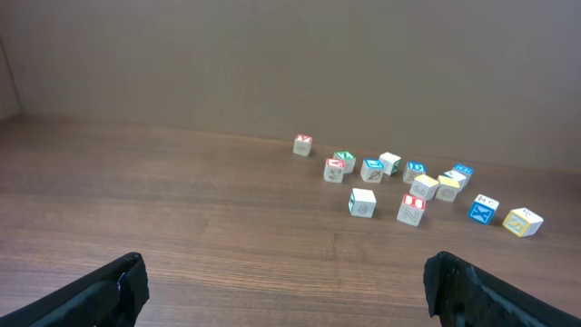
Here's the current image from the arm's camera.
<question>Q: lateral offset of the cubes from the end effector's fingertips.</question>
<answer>From here, 101 millimetres to the right.</answer>
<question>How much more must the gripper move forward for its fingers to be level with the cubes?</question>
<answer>277 millimetres.</answer>
